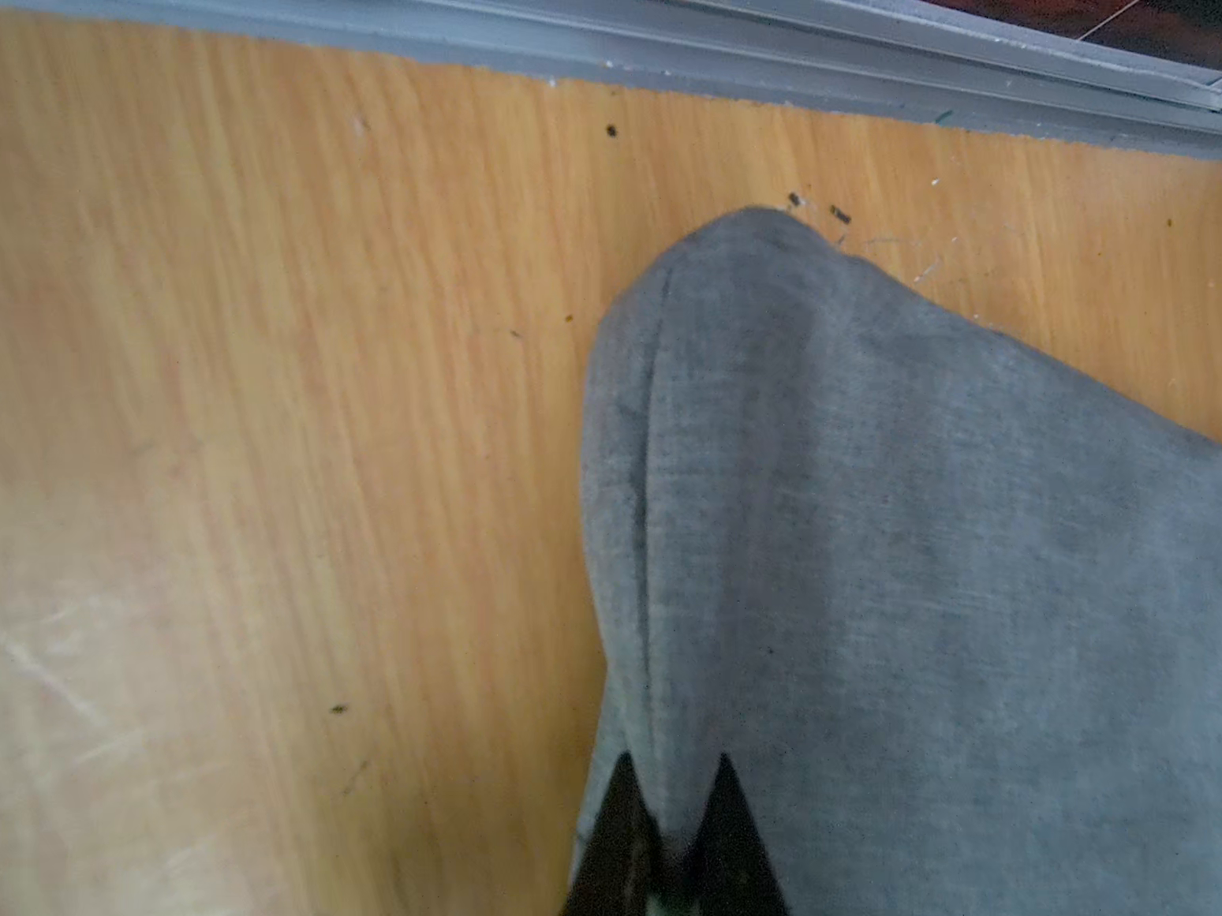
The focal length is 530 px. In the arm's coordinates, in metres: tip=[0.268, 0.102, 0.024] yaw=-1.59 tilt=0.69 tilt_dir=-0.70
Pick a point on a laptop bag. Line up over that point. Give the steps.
Laptop bag: pixel (954, 573)
Spot straight below the gripper: (614, 735)
Error right in the picture ≈ 0.078 m
Error up in the picture ≈ 0.029 m
Picture right, in the arm's axes = (cos(yaw), sin(yaw)) = (cos(-1.59), sin(-1.59)) = (-0.019, -1.000)
Picture up, in the arm's axes = (-sin(yaw), cos(yaw)) = (1.000, -0.019)
Move = error right × picture right + error up × picture up = 0.078 × (-0.019, -1.000) + 0.029 × (1.000, -0.019) = (0.028, -0.079) m
New position = tip + move = (0.268, 0.102) + (0.028, -0.079) = (0.296, 0.023) m
Distance to move = √(0.028² + (-0.079)²) = 0.084 m
Lined up to begin with (within 0.02 m)? 0.084 ≥ 0.02, so no
